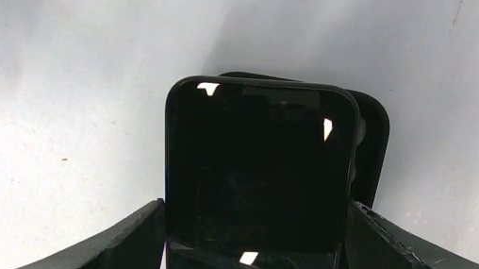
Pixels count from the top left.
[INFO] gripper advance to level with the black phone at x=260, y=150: 1cm.
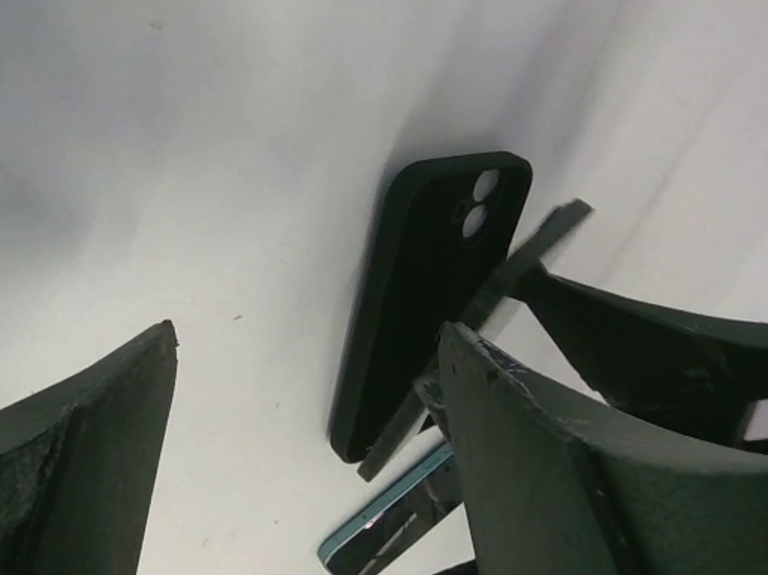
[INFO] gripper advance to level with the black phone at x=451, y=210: 8cm.
